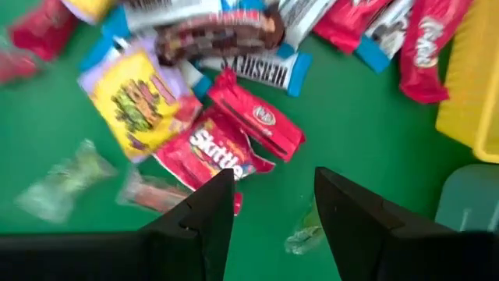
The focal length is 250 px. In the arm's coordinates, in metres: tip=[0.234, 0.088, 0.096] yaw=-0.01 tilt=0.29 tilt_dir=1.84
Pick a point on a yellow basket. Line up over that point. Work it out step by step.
Yellow basket: pixel (468, 112)
Spot straight below the gripper: (271, 155)
Offset right in the image ≈ 0.124 m
Offset up in the image ≈ 0.032 m
Image right, in the arm's axes = (cos(yaw), sin(yaw)) = (cos(-0.01), sin(-0.01)) = (1.000, -0.010)
Image up, in the arm's axes = (-sin(yaw), cos(yaw)) = (0.010, 1.000)
Move = offset right × image right + offset up × image up = 0.124 × (1.000, -0.010) + 0.032 × (0.010, 1.000) = (0.124, 0.031) m
Target = tip + move = (0.234, 0.088) + (0.124, 0.031) = (0.358, 0.119) m
Length of the move = √(0.124² + 0.031²) = 0.128 m
Already lined up (within 0.02 m)? 0.128 ≥ 0.02, so no
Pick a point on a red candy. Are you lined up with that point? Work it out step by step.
Red candy: pixel (262, 121)
Spot straight below the gripper: (271, 155)
Offset right in the image ≈ -0.007 m
Offset up in the image ≈ 0.027 m
Image right, in the arm's axes = (cos(yaw), sin(yaw)) = (cos(-0.01), sin(-0.01)) = (1.000, -0.010)
Image up, in the arm's axes = (-sin(yaw), cos(yaw)) = (0.010, 1.000)
Move = offset right × image right + offset up × image up = -0.007 × (1.000, -0.010) + 0.027 × (0.010, 1.000) = (-0.007, 0.027) m
Target = tip + move = (0.234, 0.088) + (-0.007, 0.027) = (0.227, 0.115) m
Length of the move = √((-0.007)² + 0.027²) = 0.028 m
Lined up (within 0.02 m)? 0.028 ≥ 0.02, so no
